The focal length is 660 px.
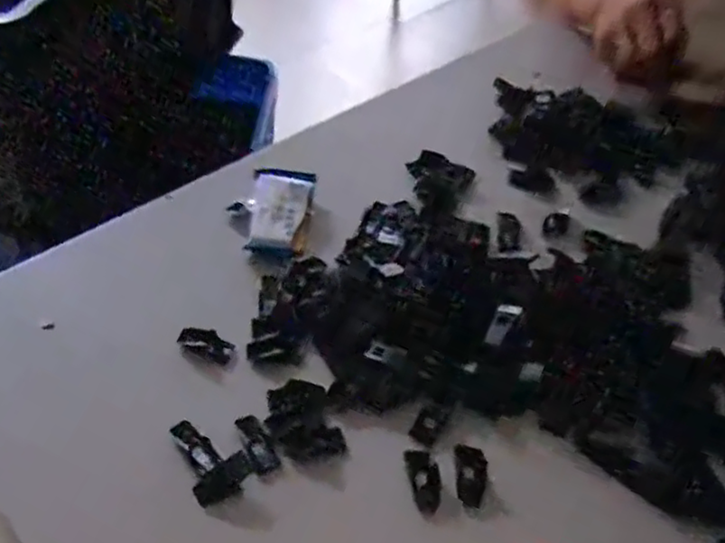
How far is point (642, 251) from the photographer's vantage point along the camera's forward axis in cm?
57.5

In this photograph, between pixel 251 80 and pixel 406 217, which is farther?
pixel 251 80

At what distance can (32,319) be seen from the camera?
44.6 cm

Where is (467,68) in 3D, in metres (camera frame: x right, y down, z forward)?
(0.098, -0.199, 0.716)

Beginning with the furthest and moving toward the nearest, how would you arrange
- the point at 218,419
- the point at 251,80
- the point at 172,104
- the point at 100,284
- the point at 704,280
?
the point at 251,80, the point at 172,104, the point at 704,280, the point at 100,284, the point at 218,419

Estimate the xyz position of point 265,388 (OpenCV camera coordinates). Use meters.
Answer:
(-0.067, 0.080, 0.443)

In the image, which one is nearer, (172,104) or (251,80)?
(172,104)

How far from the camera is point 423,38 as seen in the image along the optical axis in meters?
1.819

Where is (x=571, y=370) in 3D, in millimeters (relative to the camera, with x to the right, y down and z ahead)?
(136, 68, 466)

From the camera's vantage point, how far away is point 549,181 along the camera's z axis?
61.7 cm

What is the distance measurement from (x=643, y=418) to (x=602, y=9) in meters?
0.425

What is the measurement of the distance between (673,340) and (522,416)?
0.440 ft

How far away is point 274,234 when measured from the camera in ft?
1.725

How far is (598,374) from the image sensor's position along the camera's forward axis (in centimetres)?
46.9

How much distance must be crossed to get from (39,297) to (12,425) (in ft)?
0.308

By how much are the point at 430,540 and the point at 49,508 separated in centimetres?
26.1

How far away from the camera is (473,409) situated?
17.57 inches

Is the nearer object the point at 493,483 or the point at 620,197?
the point at 493,483

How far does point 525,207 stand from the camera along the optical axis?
59.2 cm

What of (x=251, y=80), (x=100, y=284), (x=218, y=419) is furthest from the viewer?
(x=251, y=80)

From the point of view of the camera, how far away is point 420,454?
0.429 m

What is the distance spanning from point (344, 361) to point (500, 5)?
5.067 feet

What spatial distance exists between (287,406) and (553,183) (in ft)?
1.054
